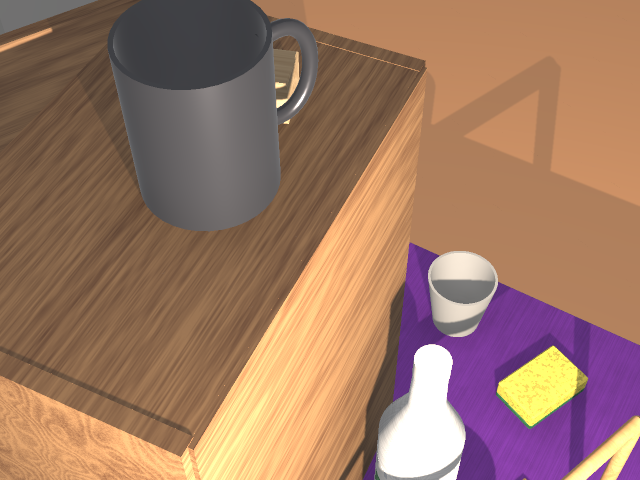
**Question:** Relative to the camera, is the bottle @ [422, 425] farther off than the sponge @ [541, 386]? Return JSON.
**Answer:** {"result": false}

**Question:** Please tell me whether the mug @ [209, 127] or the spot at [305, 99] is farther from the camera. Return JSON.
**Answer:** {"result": "spot at [305, 99]"}

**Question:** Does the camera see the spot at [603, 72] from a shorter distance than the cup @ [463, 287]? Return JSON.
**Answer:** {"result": false}

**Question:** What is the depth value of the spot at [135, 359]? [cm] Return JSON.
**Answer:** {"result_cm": 48.8}

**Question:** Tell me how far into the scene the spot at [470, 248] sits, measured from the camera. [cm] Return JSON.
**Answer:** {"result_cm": 195.7}

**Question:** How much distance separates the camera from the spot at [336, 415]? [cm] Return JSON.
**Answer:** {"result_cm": 74.3}

